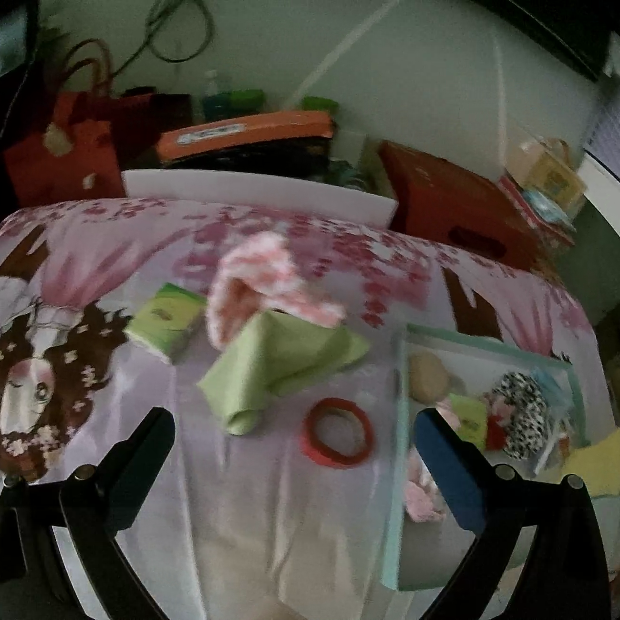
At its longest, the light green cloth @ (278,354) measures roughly 0.106 meters.
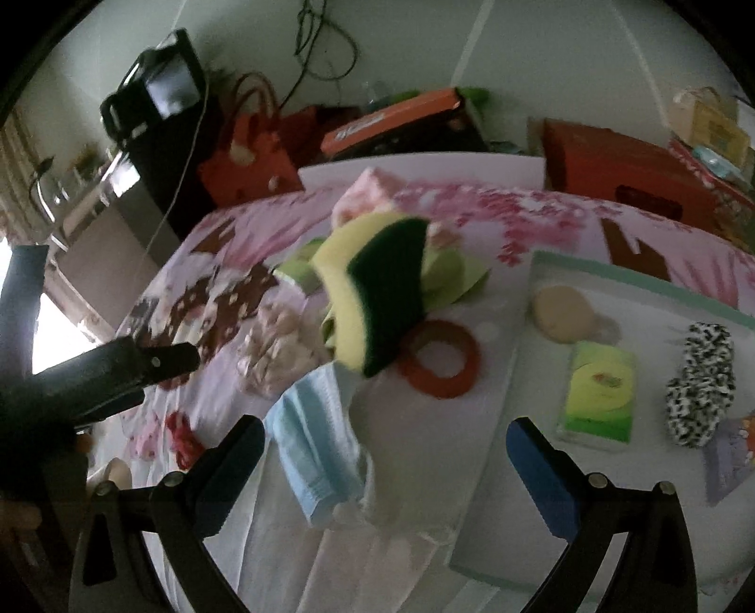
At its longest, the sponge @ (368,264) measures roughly 0.100 meters.
